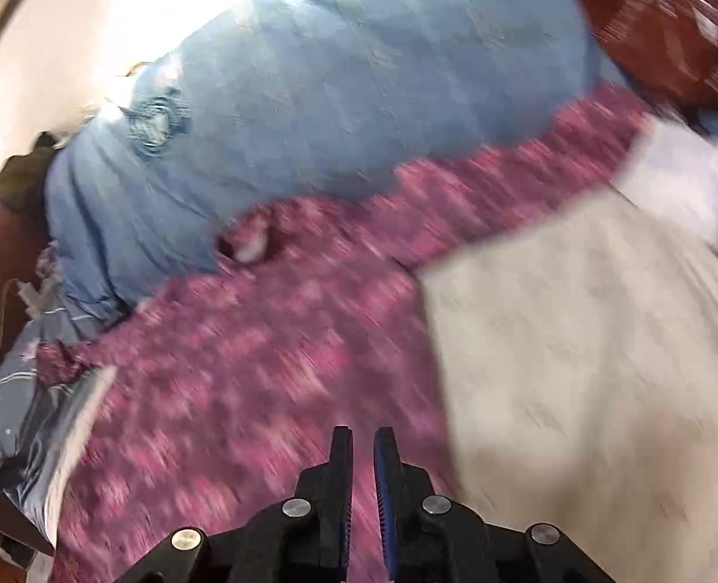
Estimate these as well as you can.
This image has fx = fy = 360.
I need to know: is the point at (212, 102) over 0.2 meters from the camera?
yes
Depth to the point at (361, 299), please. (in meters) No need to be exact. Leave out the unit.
0.34
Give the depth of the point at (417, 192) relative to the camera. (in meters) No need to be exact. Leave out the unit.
0.42
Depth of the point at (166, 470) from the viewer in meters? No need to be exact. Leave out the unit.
0.26
